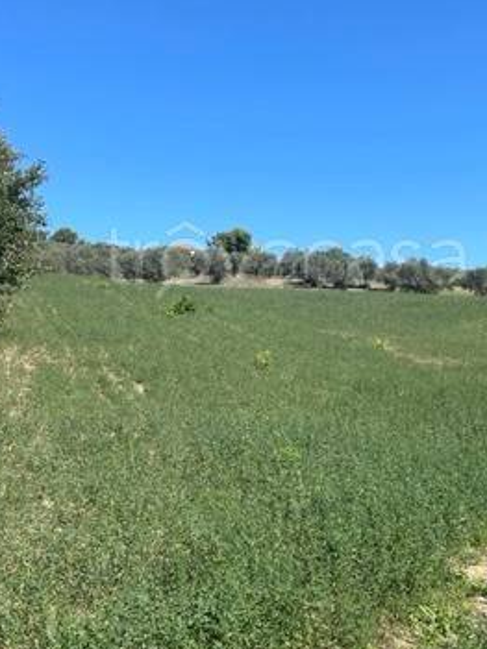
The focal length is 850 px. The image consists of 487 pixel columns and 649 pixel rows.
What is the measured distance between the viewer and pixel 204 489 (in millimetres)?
11640

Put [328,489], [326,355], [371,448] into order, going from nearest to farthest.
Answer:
[328,489] → [371,448] → [326,355]

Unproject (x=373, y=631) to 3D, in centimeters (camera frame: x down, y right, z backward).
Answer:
(273, 116, -779)

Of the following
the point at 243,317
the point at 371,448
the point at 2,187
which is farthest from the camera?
the point at 243,317

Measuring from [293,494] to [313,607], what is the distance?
3.51 metres

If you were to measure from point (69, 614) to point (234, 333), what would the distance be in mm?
30372

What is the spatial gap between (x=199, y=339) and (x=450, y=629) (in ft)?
85.6

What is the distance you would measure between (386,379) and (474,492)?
40.5ft

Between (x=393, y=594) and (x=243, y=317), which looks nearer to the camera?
(x=393, y=594)

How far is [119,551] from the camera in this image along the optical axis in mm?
8673

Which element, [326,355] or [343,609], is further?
[326,355]

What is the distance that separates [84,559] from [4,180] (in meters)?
16.5

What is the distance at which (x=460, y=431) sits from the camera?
16.5 m

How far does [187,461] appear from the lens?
13.3m

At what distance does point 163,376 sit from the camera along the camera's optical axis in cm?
2331

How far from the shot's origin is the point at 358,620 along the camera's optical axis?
7.62m

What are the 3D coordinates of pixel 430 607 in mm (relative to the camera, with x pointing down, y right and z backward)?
(2799, 1860, -8610)

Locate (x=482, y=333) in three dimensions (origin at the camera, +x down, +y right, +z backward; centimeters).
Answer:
(50, 1293, -4577)

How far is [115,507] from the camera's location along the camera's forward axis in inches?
413

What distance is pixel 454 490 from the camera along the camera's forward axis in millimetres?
11486

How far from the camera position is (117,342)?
99.7 feet

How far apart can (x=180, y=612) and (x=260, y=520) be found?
2.89 metres

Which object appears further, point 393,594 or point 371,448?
point 371,448
